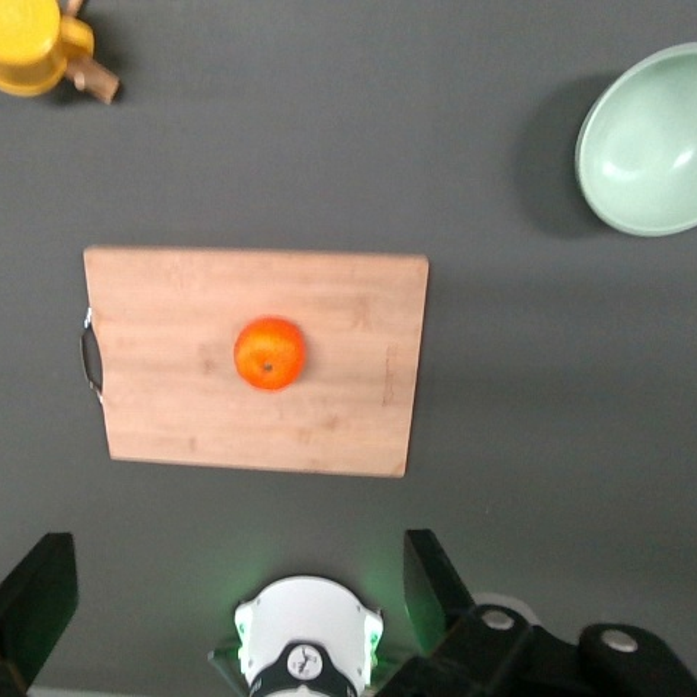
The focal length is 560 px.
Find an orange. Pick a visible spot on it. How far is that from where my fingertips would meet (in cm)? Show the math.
Where the fingertips would meet: at (242, 567), depth: about 16.4 cm
Orange: at (270, 344), depth: about 50.7 cm
Forward = object depth - fingertip depth = 50.7 - 16.4 = 34.3 cm
Right of the fingertips: about 0.4 cm
Down from the fingertips: about -7.1 cm
Total distance = sqrt(forward^2 + right^2 + down^2) = sqrt(34.3^2 + 0.4^2 + (-7.1)^2) = 35.0 cm
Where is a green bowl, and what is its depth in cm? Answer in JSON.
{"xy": [658, 137], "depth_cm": 46.4}
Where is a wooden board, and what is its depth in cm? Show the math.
Position in the image: (172, 308)
Opposite edges: (102, 356), (416, 366)
Apparent size = sqrt((416 - 102)^2 + (366 - 356)^2) = 314 px
Actual size: about 32.3 cm
Distance = focal length * actual size / apparent size = 560 * 32.3 / 314 = 57.6 cm
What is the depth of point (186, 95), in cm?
49.3
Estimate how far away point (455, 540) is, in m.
0.646
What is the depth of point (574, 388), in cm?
56.3
